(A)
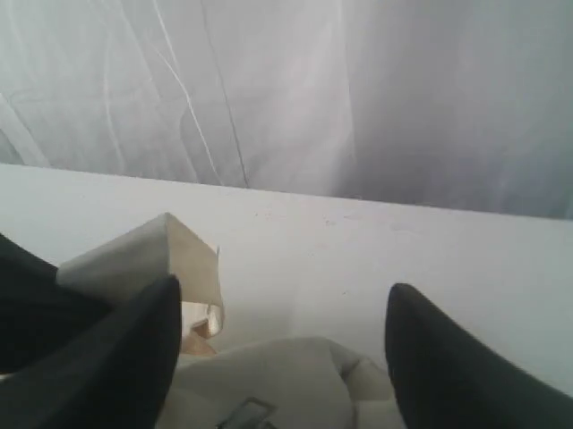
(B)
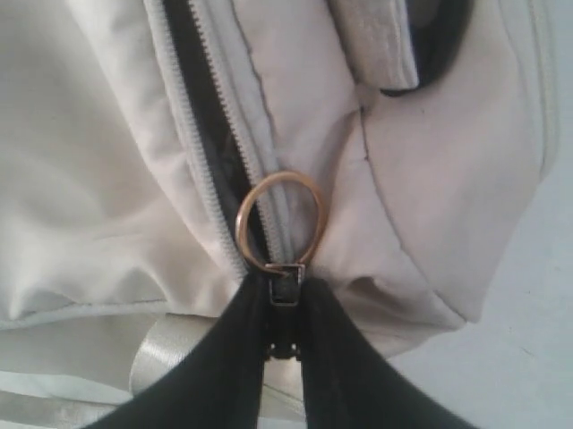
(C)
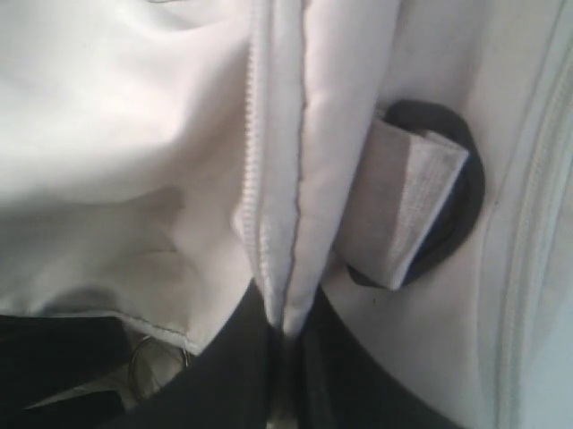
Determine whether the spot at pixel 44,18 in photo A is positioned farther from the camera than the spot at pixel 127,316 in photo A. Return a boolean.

True

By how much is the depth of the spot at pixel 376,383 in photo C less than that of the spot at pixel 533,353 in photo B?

18 cm.

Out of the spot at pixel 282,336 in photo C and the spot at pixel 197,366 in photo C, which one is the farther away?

The spot at pixel 282,336 in photo C.

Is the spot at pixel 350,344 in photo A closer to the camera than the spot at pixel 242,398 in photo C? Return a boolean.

False

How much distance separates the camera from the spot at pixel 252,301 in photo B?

Approx. 10 cm.

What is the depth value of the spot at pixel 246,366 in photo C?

Approx. 7 cm.

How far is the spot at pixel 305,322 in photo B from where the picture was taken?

Approx. 10 cm.

